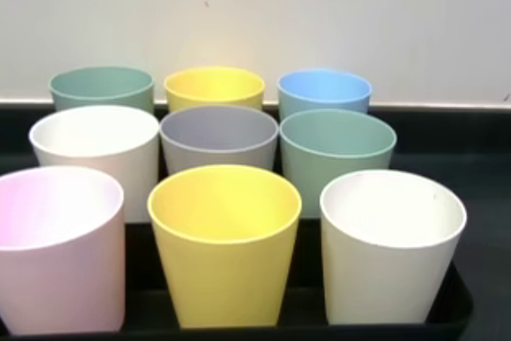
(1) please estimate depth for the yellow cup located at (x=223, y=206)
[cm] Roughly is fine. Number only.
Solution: 30
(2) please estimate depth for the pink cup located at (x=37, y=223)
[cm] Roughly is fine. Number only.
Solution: 28
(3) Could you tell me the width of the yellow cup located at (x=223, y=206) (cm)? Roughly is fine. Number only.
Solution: 6
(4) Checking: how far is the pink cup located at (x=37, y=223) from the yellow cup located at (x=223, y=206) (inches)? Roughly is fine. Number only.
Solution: 4
